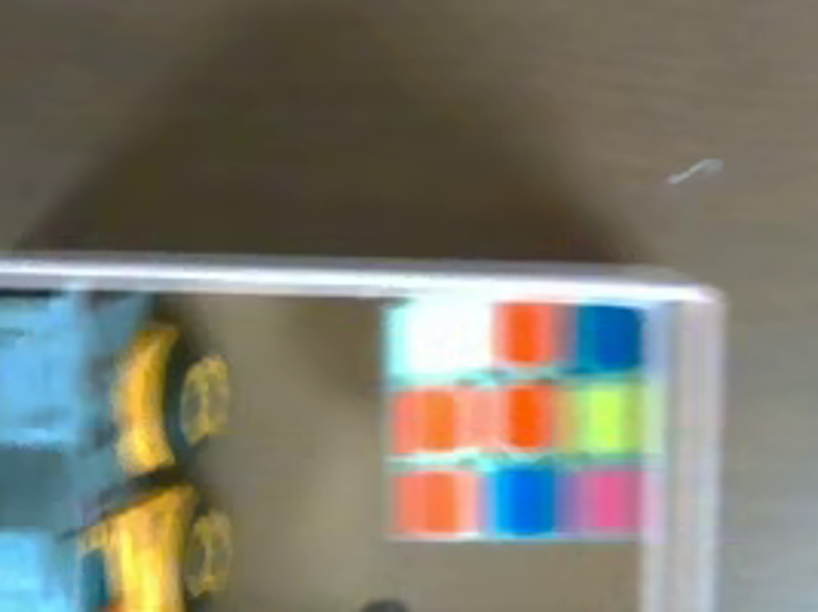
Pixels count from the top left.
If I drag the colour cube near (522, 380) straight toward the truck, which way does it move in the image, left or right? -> Left.
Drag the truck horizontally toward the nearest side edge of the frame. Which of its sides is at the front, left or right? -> Left.
